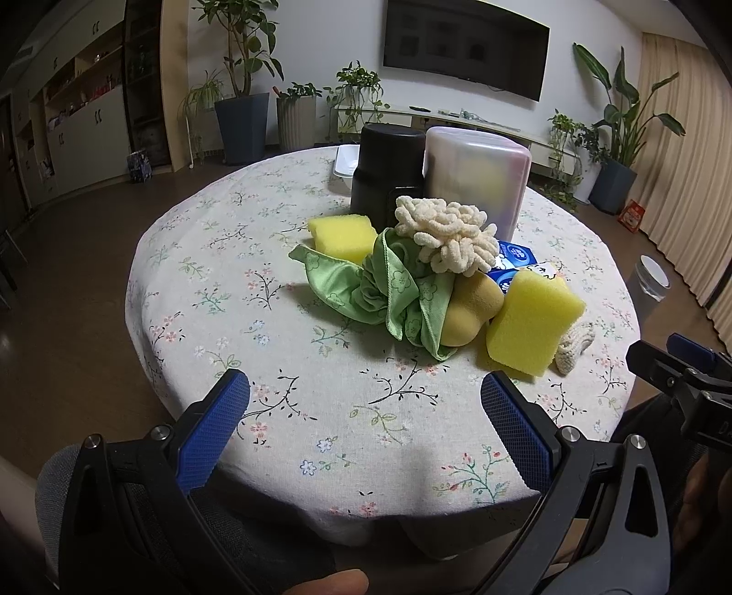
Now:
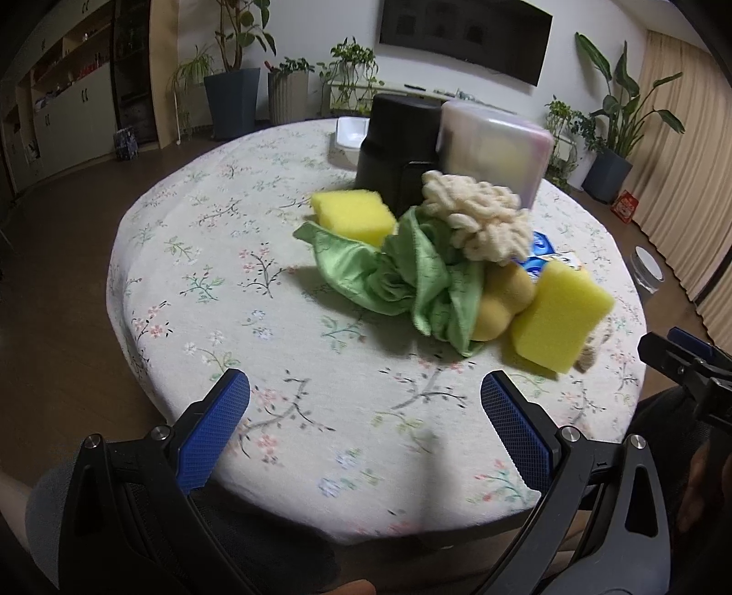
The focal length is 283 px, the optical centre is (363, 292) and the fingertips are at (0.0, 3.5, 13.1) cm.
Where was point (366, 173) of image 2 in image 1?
[358, 199]
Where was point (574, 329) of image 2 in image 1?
[545, 334]
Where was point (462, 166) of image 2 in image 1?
[443, 189]
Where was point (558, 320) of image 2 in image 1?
[528, 325]
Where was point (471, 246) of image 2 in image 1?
[436, 261]
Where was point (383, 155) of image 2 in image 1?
[373, 182]
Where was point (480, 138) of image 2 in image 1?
[459, 162]
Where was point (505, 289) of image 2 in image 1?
[471, 297]
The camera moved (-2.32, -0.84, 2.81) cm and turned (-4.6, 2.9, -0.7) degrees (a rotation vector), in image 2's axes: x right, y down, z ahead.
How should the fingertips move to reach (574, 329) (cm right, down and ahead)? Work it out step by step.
In image 1: (545, 334)
Lens distortion: too large to triangulate
Estimated depth ≈ 15.1 cm
Right of the camera ≈ 14.3 cm
Down from the camera ≈ 2.5 cm
Offset = (right, down, depth) - fingertips = (14.3, 2.5, 15.1) - (0.0, 3.5, 13.1) = (14.3, -1.0, 2.0) cm
Between the fingers? no
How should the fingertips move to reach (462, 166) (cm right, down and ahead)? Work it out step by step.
In image 1: (443, 189)
Lens distortion: too large to triangulate
Estimated depth ≈ 23.2 cm
Right of the camera ≈ 9.2 cm
Down from the camera ≈ -11.6 cm
Offset = (right, down, depth) - fingertips = (9.2, -11.6, 23.2) - (0.0, 3.5, 13.1) = (9.2, -15.1, 10.1) cm
Between the fingers? no
